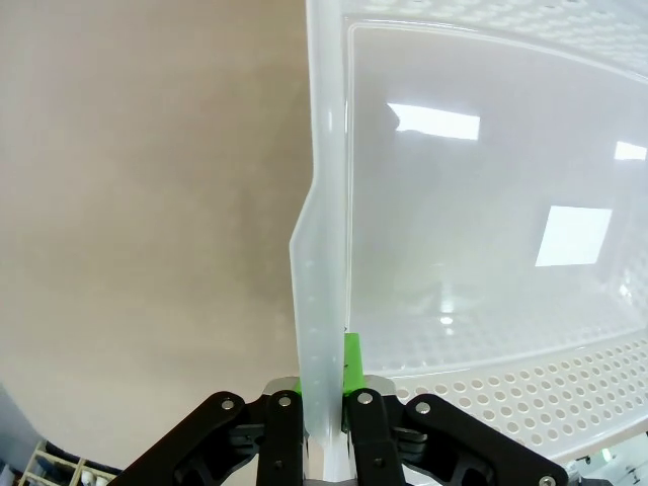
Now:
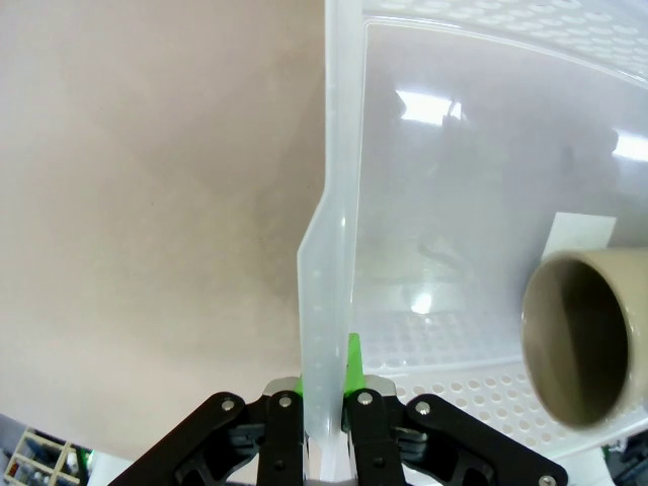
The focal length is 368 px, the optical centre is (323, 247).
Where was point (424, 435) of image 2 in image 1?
on the gripper
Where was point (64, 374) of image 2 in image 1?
hidden
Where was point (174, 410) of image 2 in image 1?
hidden
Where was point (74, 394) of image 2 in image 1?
hidden
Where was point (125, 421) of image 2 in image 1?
hidden
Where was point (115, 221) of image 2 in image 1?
[422, 236]
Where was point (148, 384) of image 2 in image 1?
hidden
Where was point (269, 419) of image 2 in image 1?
on the gripper
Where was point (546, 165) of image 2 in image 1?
out of view
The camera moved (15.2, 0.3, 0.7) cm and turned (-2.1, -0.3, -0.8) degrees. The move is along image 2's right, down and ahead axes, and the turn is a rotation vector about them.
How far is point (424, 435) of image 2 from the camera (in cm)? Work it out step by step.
Same point in image 1: it moves with the camera, so can't triangulate
Estimated depth ≈ 8.8 cm
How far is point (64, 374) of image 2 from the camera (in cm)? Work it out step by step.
Same point in image 1: hidden, so can't triangulate
Estimated depth ≈ 23.4 cm
